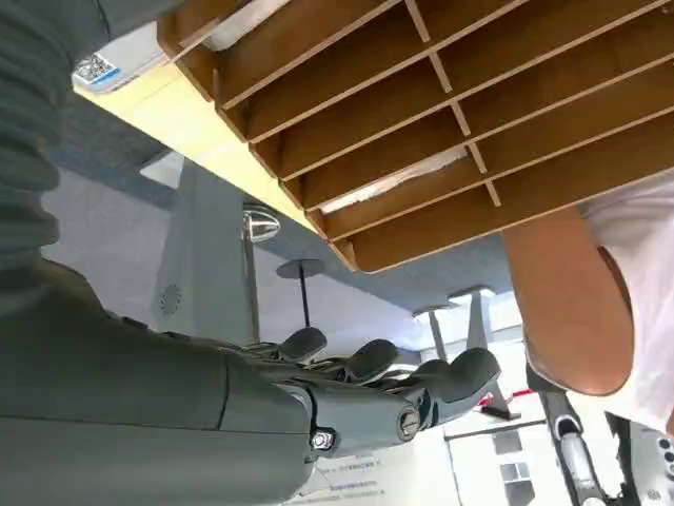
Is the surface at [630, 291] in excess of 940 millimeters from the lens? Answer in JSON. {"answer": false}
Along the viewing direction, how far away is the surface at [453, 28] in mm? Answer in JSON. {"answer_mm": 191}
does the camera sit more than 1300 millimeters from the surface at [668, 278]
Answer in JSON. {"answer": false}
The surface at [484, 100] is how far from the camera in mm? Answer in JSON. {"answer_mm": 226}
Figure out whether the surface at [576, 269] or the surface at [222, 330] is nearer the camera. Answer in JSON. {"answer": "surface at [576, 269]"}
